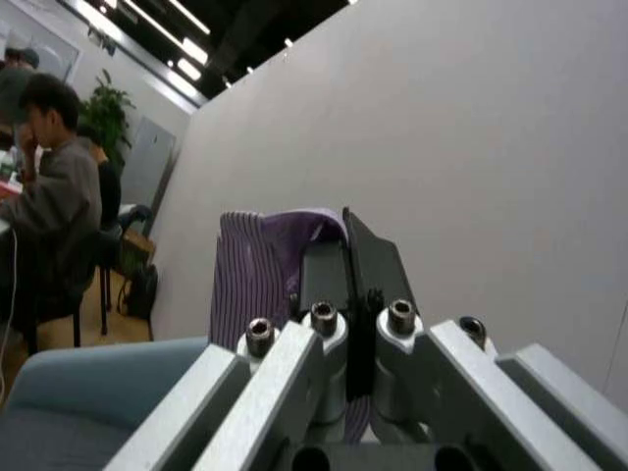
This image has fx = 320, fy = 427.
Give me the direct distance from point [50, 222] to point [52, 165]. (in metres)
Answer: 0.20
Could you estimate how far point [181, 363] is from the camera, in metres?
Answer: 1.26
Could you estimate how far point [34, 245] is from the camera, in metres?
Answer: 1.45
From this vantage point, how far off is point [52, 165], in metres?
Answer: 1.48
Estimate how far from the lens point [50, 222] is. (in metres)
Answer: 1.45
dist point [181, 363] to point [34, 245], in metres?
Answer: 0.85
